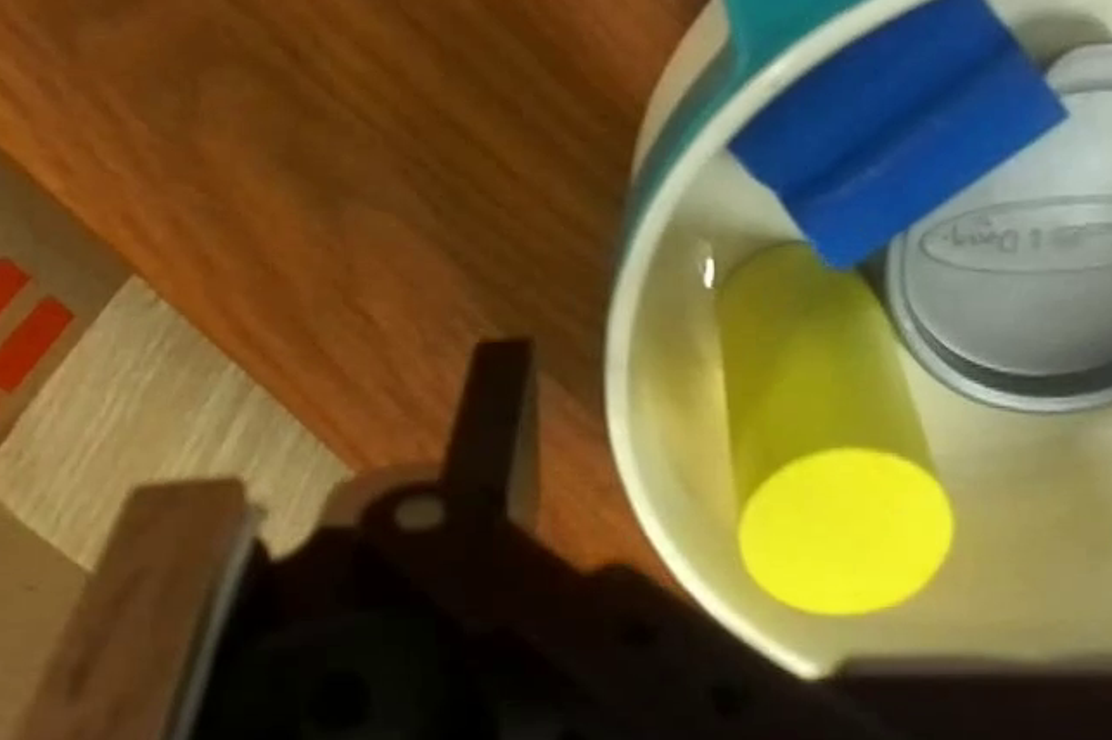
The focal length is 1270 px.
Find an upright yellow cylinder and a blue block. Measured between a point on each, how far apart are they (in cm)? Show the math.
Upright yellow cylinder: pixel (825, 401), depth ~ 17.9 cm
Blue block: pixel (903, 125), depth ~ 17.0 cm
Difference across the image ~ 3.9 cm
Depth difference = 17.9 - 17.0 = 0.9 cm
Total distance = sqrt(difference across the image**2 + depth difference**2) = sqrt(3.9**2 + 0.9**2) = 4.0 cm
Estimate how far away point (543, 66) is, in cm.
21.3
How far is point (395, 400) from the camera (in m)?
0.246
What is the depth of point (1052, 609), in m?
0.204
